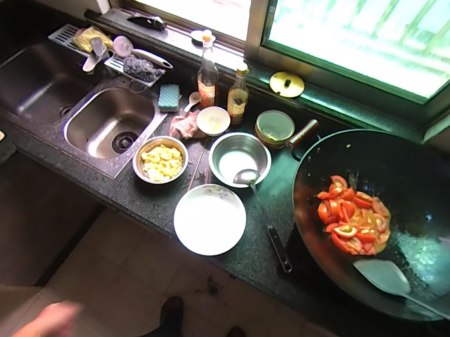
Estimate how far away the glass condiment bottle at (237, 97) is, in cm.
75.7
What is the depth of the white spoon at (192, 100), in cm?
90.5
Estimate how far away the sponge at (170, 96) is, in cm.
90.1
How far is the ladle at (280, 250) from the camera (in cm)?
69.5
